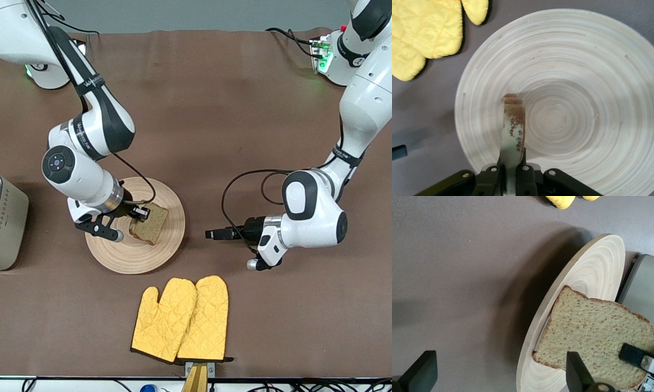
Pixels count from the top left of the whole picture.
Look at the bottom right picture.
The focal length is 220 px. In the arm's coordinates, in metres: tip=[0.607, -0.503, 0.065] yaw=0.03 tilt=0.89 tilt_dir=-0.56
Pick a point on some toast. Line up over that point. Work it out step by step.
Toast: at (592, 333)
Spot straight below the gripper: (449, 320)
Offset right in the picture ≈ 0.143 m
Offset up in the picture ≈ -0.062 m
Picture right, in the arm's axes = (cos(yaw), sin(yaw)) = (cos(0.03), sin(0.03)) = (1.000, 0.030)
Picture up, in the arm's axes = (-sin(yaw), cos(yaw)) = (-0.030, 1.000)
Move = offset right * picture right + offset up * picture up = 0.143 * (1.000, 0.030) + (-0.062) * (-0.030, 1.000) = (0.145, -0.058) m
Target = tip + move = (0.607, -0.503) + (0.145, -0.058) = (0.752, -0.561) m
Length of the move = sqrt(0.145^2 + (-0.058)^2) = 0.156 m
Already lined up (within 0.02 m)? 0.156 >= 0.02, so no
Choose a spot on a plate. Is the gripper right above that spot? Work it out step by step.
Plate: at (599, 264)
Spot straight below the gripper: (449, 320)
Offset right in the picture ≈ 0.265 m
Offset up in the picture ≈ -0.029 m (measured in the arm's xy plane; from this camera angle, the point appears above the landing spot)
Picture right, in the arm's axes = (cos(yaw), sin(yaw)) = (cos(0.03), sin(0.03)) = (1.000, 0.030)
Picture up, in the arm's axes = (-sin(yaw), cos(yaw)) = (-0.030, 1.000)
Move = offset right * picture right + offset up * picture up = 0.265 * (1.000, 0.030) + (-0.029) * (-0.030, 1.000) = (0.266, -0.021) m
Target = tip + move = (0.607, -0.503) + (0.266, -0.021) = (0.873, -0.524) m
Length of the move = sqrt(0.266^2 + (-0.021)^2) = 0.267 m
Lined up (within 0.02 m)? 0.267 >= 0.02, so no
